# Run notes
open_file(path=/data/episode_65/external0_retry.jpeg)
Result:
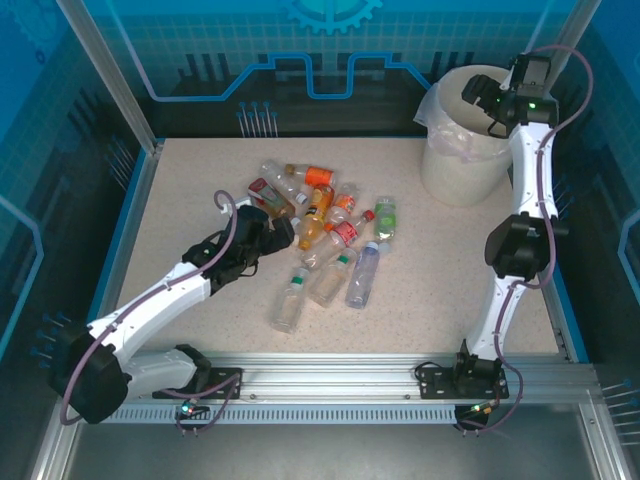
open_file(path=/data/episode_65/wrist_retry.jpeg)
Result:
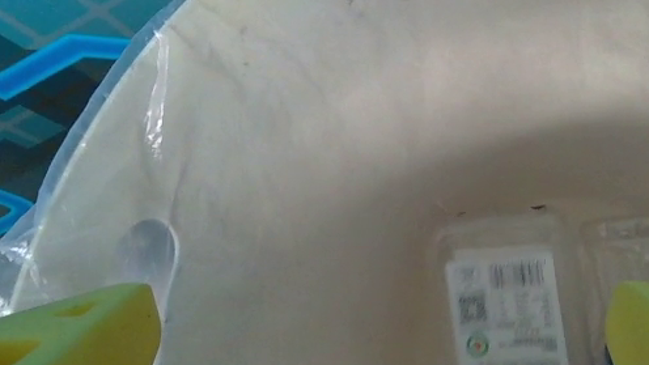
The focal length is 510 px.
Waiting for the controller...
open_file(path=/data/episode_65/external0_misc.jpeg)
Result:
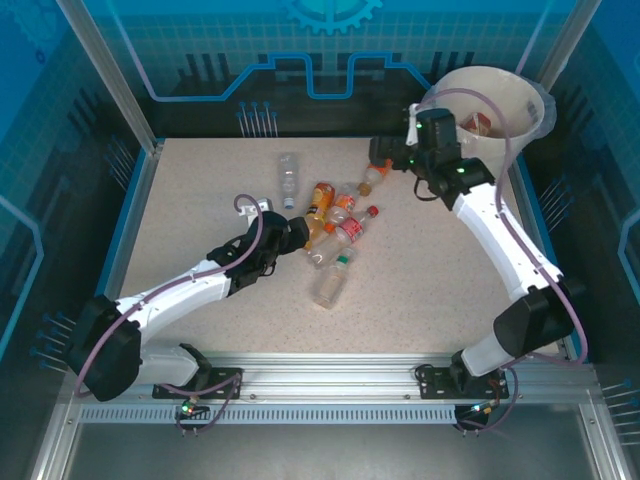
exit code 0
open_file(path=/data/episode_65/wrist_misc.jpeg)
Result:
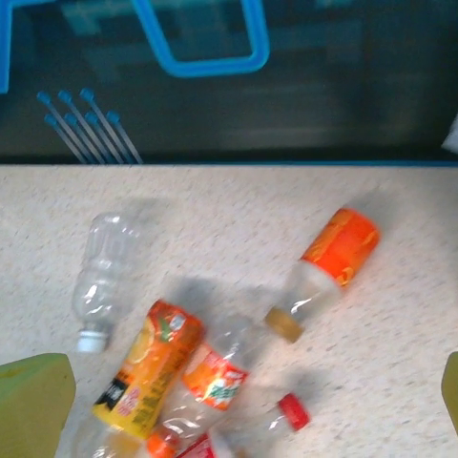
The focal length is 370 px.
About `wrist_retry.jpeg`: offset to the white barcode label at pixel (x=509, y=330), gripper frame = right: 3.3 in, down: 7.4 in, forward: 6.3 in
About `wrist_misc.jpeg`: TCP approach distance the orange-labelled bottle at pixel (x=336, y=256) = 10.3 in
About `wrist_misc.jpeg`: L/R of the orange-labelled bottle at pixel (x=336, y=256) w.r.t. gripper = right
